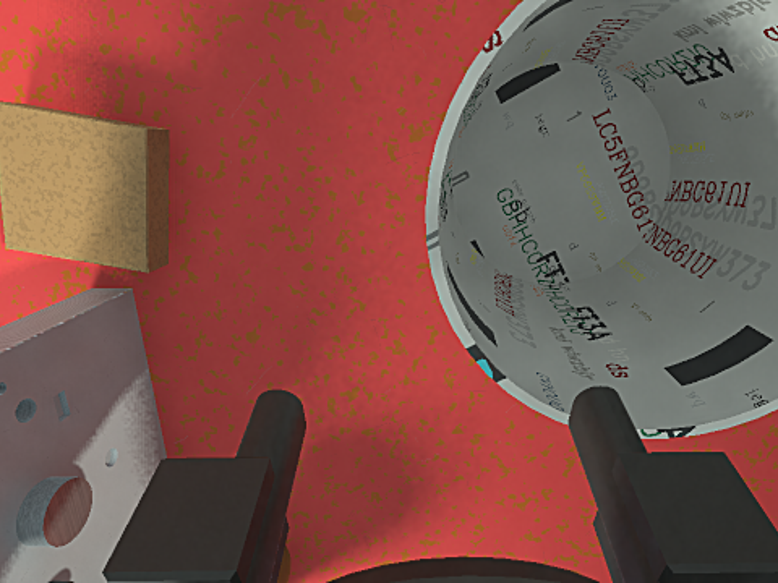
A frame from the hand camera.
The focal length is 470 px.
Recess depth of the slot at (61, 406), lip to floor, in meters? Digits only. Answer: 0.004
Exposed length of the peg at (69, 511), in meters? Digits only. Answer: 0.012
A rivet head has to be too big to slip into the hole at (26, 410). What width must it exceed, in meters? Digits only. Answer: 0.010
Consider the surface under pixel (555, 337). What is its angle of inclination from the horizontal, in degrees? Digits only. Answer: 87
